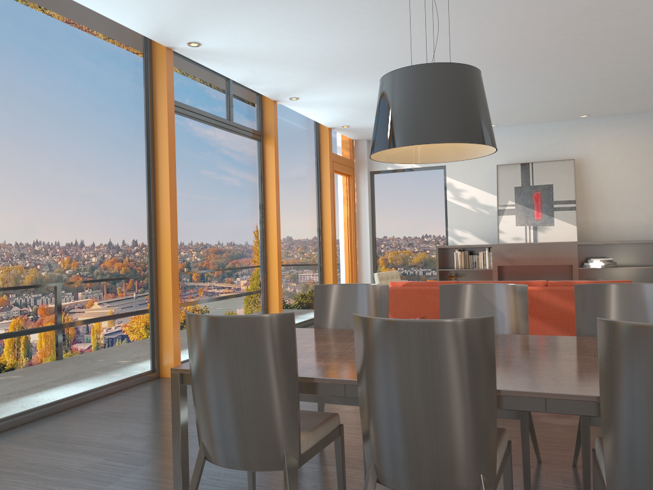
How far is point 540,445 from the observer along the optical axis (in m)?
3.31

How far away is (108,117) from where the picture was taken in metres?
4.92

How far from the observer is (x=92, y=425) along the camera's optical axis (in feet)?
12.9

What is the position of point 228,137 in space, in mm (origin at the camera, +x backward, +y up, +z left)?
(-6748, 1223, 1168)

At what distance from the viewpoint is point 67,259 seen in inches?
176

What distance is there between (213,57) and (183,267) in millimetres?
2164

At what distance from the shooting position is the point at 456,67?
2.34 meters

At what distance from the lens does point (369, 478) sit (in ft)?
6.34

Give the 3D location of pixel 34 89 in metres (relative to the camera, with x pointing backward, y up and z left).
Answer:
(-4.23, 1.13, 2.18)

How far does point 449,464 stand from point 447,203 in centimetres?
846

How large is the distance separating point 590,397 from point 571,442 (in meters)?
1.84

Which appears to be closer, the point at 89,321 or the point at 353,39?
the point at 89,321

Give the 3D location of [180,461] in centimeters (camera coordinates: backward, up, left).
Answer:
(-235, -92, 61)

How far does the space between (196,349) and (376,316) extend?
1.50 meters

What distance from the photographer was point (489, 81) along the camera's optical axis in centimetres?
688

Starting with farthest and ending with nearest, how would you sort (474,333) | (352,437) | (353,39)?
(353,39), (352,437), (474,333)

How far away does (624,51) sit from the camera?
232 inches

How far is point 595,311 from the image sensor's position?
295 cm

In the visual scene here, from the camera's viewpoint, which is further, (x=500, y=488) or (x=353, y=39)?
(x=353, y=39)

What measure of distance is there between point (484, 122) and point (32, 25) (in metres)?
3.59

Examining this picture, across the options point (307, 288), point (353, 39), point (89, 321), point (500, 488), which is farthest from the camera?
point (307, 288)

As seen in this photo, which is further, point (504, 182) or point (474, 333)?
point (504, 182)

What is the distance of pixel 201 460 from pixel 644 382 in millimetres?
1572
